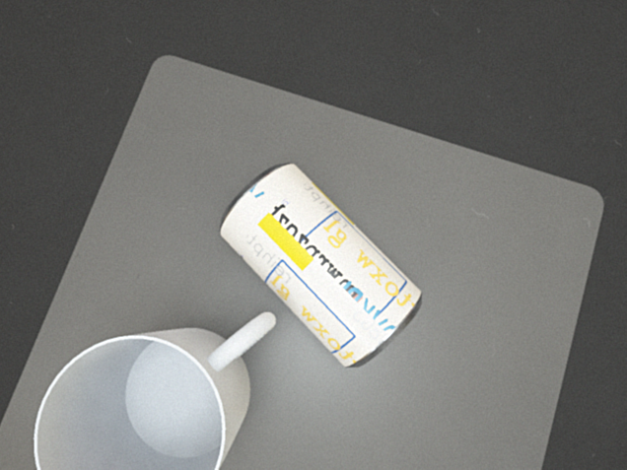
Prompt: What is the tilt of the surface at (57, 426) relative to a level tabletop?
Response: approximately 89°

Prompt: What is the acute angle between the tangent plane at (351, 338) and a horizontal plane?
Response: approximately 34°

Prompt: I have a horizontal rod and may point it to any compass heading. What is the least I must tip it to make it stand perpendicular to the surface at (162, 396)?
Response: approximately 90°

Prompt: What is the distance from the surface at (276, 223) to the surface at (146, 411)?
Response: approximately 16.1cm

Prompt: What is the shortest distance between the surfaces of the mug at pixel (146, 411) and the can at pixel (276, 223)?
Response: approximately 1.1cm

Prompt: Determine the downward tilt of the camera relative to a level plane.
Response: approximately 81°

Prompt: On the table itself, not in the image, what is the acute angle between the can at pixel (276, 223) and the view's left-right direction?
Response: approximately 46°

